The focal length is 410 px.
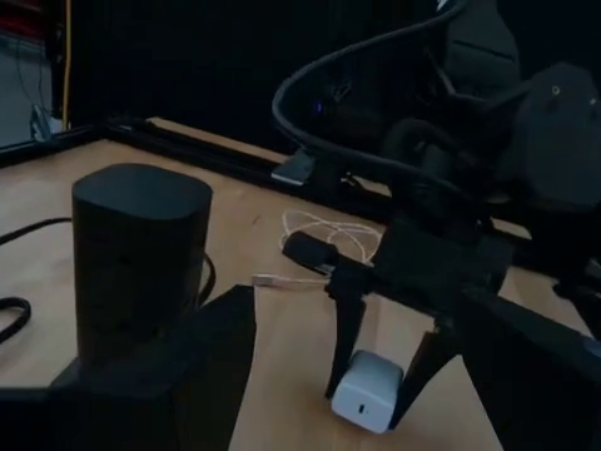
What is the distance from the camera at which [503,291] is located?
19.92 inches

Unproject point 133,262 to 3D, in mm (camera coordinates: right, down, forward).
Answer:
(-78, 17, 191)

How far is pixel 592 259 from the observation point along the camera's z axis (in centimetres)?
55.0

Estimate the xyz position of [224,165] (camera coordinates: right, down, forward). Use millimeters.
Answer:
(-117, -93, 638)

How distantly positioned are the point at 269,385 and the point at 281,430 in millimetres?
37

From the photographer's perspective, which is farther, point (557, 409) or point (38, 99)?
point (38, 99)

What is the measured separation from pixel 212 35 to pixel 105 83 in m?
0.423

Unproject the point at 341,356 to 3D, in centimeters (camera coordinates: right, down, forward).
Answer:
(2.8, 9.1, 27.9)

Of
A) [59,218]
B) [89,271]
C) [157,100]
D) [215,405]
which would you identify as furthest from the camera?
[157,100]

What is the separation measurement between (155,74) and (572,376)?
1355 millimetres

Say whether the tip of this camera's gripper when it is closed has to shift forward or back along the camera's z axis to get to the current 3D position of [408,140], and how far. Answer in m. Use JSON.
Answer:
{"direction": "forward", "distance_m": 0.139}

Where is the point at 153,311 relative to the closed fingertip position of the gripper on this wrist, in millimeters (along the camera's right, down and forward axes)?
(-88, 23, 98)

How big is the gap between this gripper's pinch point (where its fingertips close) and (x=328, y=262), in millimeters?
174

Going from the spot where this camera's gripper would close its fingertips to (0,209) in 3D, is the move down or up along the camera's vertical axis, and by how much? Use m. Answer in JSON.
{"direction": "up", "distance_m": 0.036}

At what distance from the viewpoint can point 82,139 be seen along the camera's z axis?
2.042ft

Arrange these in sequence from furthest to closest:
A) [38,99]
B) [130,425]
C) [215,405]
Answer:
1. [38,99]
2. [215,405]
3. [130,425]

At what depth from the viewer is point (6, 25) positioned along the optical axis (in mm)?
3882

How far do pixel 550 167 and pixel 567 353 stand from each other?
170 mm

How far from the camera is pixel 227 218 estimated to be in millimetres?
517

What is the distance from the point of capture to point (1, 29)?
395.2 centimetres

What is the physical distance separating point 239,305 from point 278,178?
0.537 meters

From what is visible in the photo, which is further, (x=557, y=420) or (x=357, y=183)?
(x=357, y=183)

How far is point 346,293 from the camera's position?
273 mm

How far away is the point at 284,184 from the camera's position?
24.31 inches

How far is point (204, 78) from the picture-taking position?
3.874ft

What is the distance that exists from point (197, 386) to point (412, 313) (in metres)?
0.382
